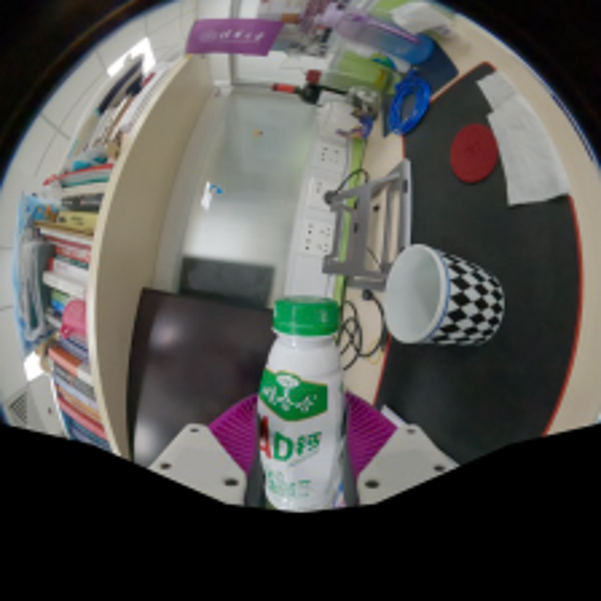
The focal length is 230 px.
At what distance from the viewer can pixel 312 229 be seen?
20.72 inches

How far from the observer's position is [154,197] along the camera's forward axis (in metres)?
0.398

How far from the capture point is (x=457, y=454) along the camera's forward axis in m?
0.157

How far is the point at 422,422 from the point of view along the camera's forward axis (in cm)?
22.9

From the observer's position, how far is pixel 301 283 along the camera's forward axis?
54.0 centimetres

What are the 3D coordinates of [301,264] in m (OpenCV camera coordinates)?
(-0.001, -0.080, 0.534)

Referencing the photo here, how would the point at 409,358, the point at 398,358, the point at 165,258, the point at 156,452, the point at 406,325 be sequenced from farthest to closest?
1. the point at 165,258
2. the point at 156,452
3. the point at 398,358
4. the point at 409,358
5. the point at 406,325

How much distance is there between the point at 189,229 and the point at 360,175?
0.447m

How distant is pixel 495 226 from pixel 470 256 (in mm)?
47

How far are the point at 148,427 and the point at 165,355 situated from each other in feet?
0.573

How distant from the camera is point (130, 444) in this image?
33.1cm

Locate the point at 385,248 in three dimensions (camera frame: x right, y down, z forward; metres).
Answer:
(0.141, -0.087, 0.375)

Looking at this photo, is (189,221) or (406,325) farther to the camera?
(189,221)

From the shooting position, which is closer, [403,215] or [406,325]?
[406,325]

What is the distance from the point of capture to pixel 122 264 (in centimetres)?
33.1

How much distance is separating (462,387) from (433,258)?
141 mm

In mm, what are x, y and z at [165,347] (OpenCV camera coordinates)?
(-281, 99, 414)

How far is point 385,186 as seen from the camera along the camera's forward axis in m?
0.393

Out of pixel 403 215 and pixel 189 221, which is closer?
pixel 403 215

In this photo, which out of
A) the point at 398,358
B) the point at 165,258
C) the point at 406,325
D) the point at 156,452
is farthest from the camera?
the point at 165,258

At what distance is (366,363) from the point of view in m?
0.413

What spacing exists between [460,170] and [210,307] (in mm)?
490

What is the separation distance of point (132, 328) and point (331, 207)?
19.97 inches
